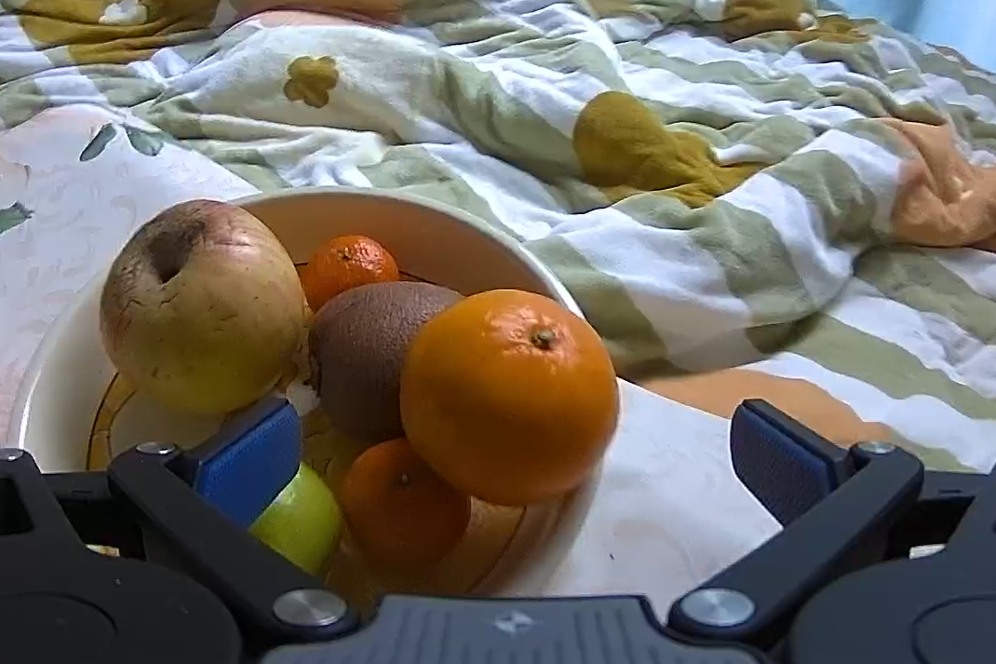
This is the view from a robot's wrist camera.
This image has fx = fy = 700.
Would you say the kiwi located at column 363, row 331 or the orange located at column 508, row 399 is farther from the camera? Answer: kiwi
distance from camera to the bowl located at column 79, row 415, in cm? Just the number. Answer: 20.7
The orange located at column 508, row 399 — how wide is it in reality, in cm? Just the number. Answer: 5.7
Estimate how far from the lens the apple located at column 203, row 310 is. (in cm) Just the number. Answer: 18.8
